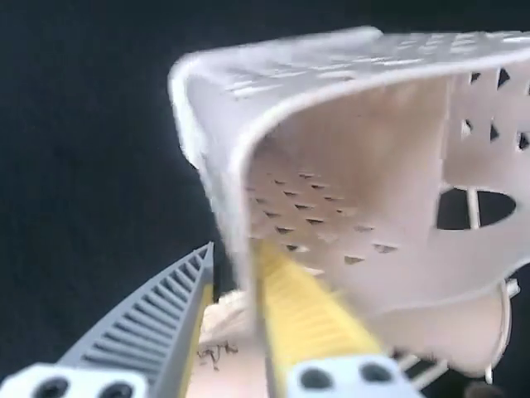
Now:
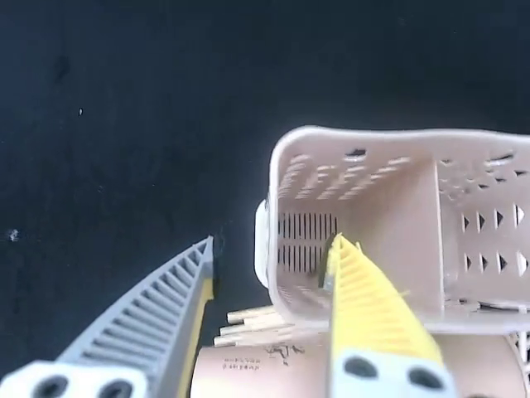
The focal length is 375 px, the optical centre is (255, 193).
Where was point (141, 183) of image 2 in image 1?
[41, 185]
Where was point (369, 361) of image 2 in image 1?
on the gripper
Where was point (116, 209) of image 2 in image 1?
[21, 219]
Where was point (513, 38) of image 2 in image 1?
out of view
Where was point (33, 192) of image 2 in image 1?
out of view
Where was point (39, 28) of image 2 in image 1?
out of view
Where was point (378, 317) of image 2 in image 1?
on the gripper
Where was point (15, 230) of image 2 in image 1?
out of view
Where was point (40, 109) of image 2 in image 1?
out of view
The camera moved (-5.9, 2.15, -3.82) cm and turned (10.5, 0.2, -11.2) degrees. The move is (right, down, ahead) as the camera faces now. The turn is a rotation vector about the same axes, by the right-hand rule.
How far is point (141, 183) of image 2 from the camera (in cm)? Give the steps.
In image 1: (41, 185)
Lens distortion: small
Corrected for the turn = (41, 185) rotated by (-10.5, -0.2, 11.2) degrees = (38, 212)
Shift in x = 38 - 141 = -103 px
Pixels from centre = 38 - 255 = -217 px
Depth = (focal length × move right - pixels from centre × move ahead) / shift = (375 × (-5.9) - (-217) × (-3.82)) / (-103) = (-2212.5 - 828.94) / (-103) = -3041.44 / (-103) = 29.5 cm
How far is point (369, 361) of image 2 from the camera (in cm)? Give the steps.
In image 1: it moves with the camera, so can't triangulate
Estimated depth ≈ 7.7 cm
